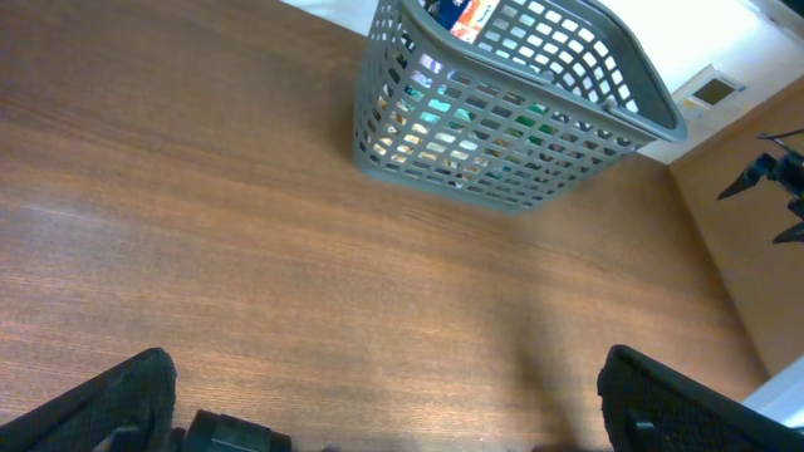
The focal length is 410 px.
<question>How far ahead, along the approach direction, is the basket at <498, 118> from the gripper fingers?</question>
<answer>~42.8 centimetres</answer>
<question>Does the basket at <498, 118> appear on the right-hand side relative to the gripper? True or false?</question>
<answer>True</answer>
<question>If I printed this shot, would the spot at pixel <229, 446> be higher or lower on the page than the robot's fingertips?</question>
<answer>Lower</answer>
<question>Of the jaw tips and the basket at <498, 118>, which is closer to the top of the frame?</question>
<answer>The basket at <498, 118></answer>
